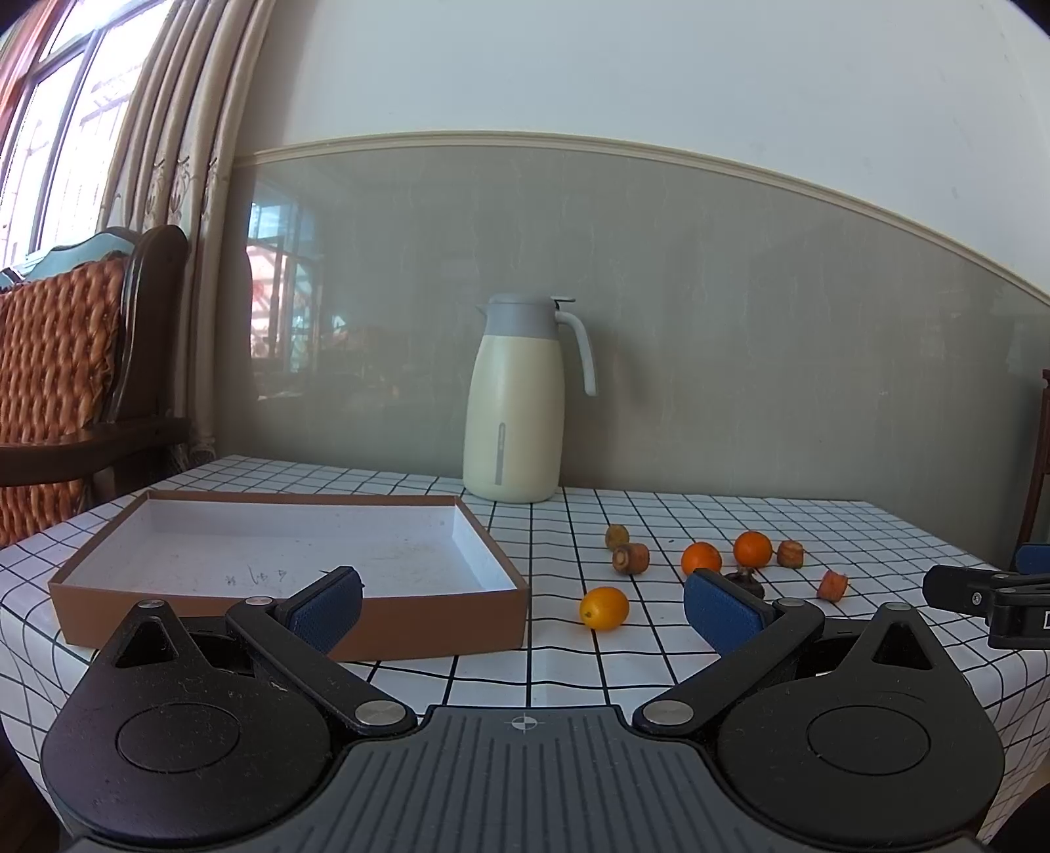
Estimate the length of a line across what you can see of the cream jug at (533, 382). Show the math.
Real size ≈ 27.4 cm
Endpoints: (520, 502), (543, 297)
Size in pixels = sqrt((543 - 520)^2 + (502 - 297)^2) = 206 px
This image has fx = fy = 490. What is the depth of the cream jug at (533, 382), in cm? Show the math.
Depth = focal length * real size / size in pixels = 490 * 27.4 / 206 = 65.2 cm
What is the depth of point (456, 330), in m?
0.768
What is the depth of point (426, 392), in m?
0.786
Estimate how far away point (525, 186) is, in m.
0.724
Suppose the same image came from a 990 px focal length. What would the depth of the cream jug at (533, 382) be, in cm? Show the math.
Depth = focal length * real size / size in pixels = 990 * 27.4 / 206 = 131.7 cm
